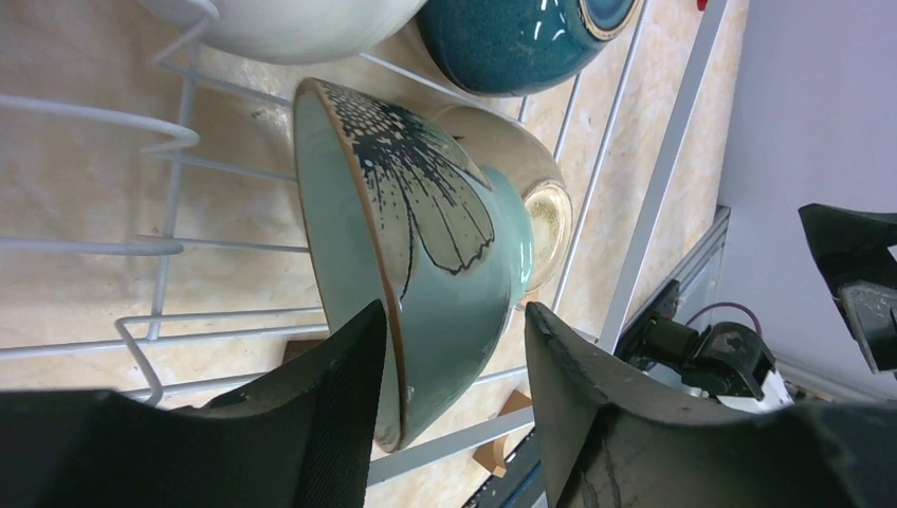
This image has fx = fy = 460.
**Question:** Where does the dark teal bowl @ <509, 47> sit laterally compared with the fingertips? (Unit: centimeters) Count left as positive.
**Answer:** -2.3

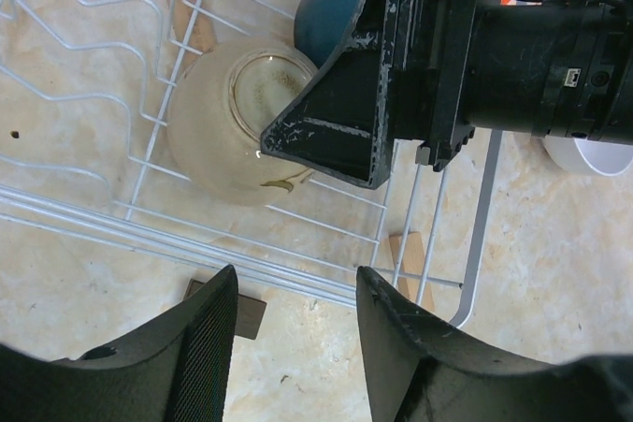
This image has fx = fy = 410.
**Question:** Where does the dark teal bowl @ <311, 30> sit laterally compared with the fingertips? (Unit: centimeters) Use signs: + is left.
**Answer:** -1.0

